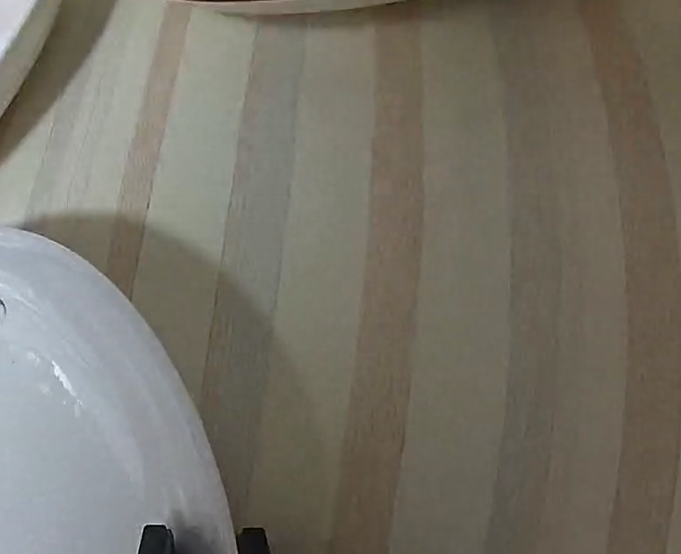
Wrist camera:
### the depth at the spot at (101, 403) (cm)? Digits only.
12.8

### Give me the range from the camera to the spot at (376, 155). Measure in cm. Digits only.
14.8

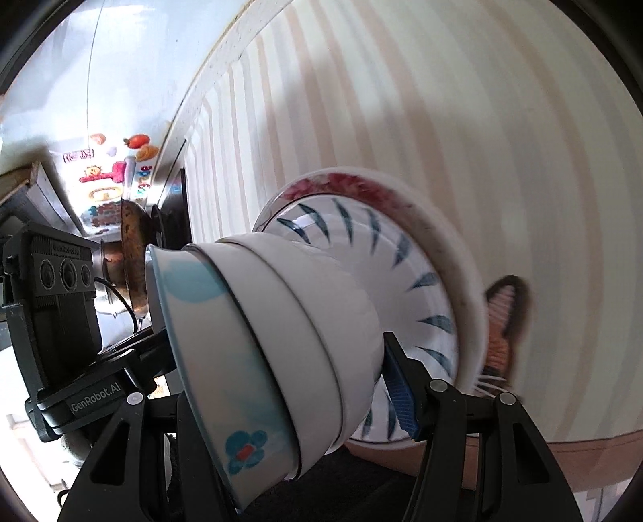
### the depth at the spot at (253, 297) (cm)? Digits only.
7.1

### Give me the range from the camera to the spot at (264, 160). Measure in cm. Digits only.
22.7

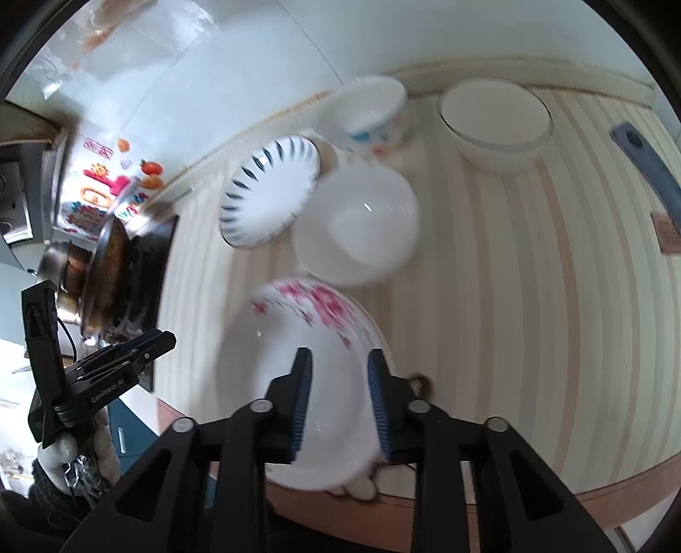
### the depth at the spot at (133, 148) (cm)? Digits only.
35.8

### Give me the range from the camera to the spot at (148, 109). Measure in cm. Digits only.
27.8

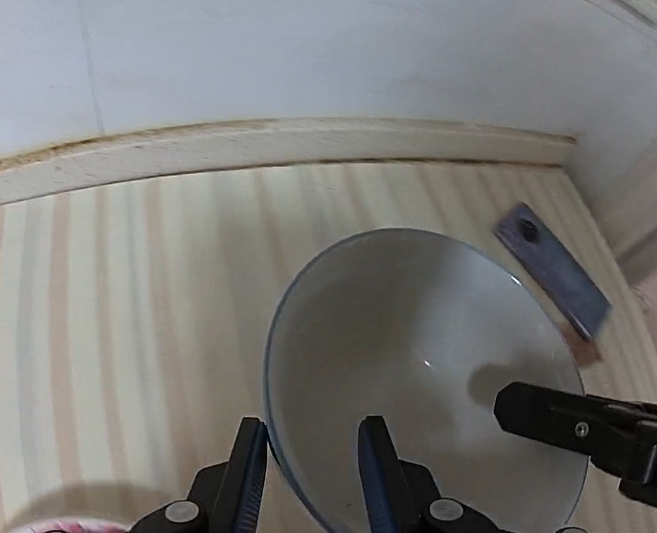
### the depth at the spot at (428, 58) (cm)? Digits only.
36.0

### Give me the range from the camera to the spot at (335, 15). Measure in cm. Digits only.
29.9

